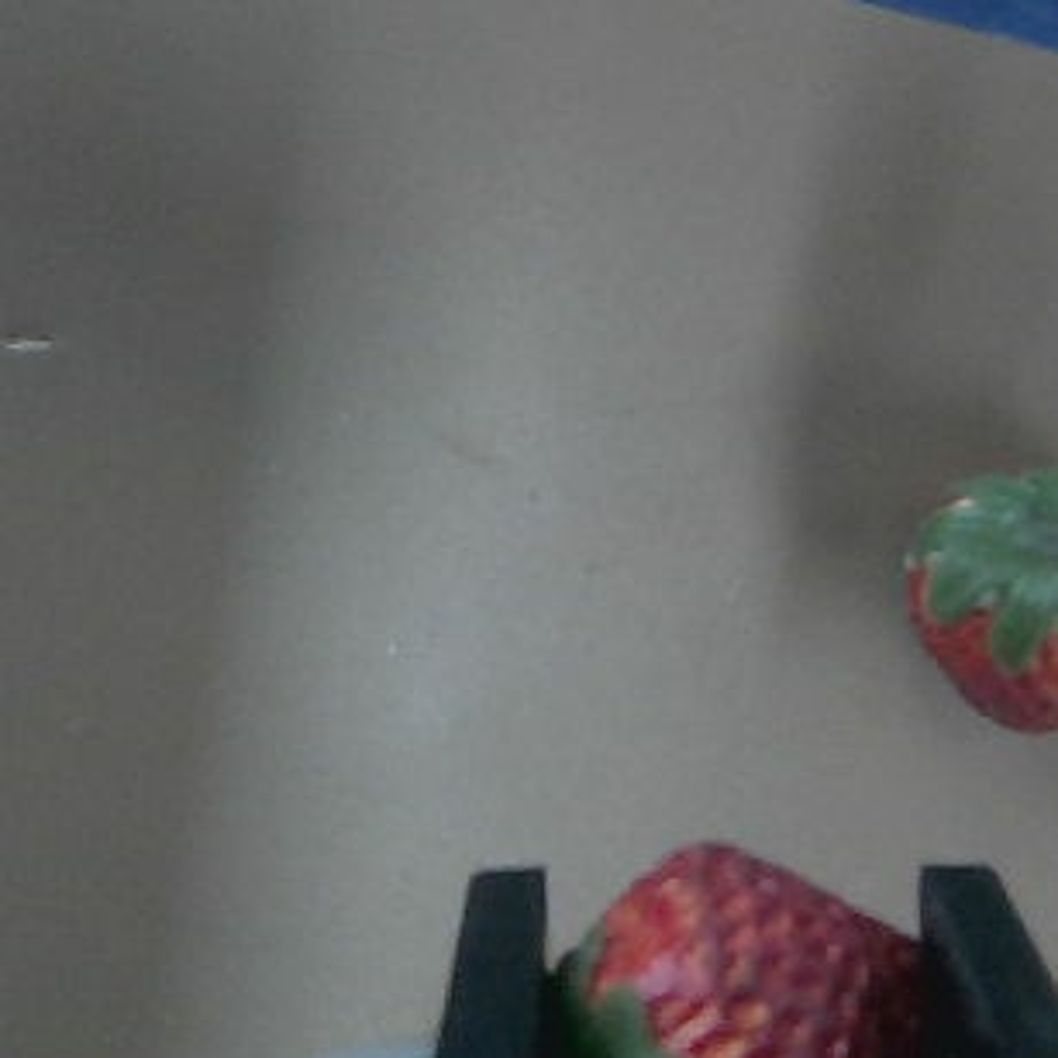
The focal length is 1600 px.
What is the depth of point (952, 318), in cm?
19.9
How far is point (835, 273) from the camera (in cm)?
19.9
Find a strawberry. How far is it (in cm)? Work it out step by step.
Location: (732, 1008)
Endpoints: (560, 1028), (918, 1028)
Size in pixels = 918 - 560 = 358 px
Real size ~ 3.2 cm
Distance = focal length * real size / size in pixels = 1600 * 3.2 / 358 = 14.3 cm
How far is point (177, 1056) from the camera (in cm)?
23.1
